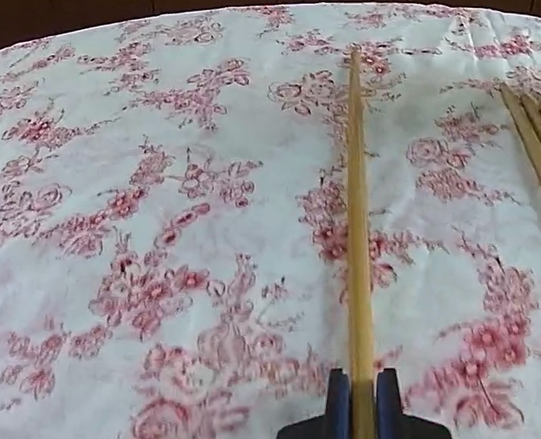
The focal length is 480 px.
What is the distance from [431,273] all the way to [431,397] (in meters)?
0.044

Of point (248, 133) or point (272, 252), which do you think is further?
point (248, 133)

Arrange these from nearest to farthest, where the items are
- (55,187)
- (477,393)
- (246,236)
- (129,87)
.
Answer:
(477,393), (246,236), (55,187), (129,87)

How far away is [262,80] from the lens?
0.250 metres

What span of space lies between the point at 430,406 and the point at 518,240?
2.90 inches

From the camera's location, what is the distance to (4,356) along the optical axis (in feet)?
0.484

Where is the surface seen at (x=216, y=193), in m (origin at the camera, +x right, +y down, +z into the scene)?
(-0.022, -0.010, 0.190)

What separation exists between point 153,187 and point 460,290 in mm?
127

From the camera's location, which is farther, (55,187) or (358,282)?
(55,187)

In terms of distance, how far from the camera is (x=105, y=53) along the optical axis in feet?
1.012

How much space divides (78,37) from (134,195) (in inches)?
8.84

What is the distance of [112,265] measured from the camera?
169mm

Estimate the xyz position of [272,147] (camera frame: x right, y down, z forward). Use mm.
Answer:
(0, -31, 207)

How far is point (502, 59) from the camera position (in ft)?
0.825

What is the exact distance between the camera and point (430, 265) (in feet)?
0.502

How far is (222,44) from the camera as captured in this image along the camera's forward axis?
0.289 m

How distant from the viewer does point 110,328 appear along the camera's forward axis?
5.93 inches

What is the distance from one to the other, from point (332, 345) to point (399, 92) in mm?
145

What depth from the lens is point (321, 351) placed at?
136 mm

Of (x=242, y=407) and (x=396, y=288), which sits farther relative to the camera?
(x=396, y=288)

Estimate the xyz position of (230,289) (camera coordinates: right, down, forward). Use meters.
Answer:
(-0.013, 0.022, 0.156)

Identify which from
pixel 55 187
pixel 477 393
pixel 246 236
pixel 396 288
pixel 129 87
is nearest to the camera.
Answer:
pixel 477 393
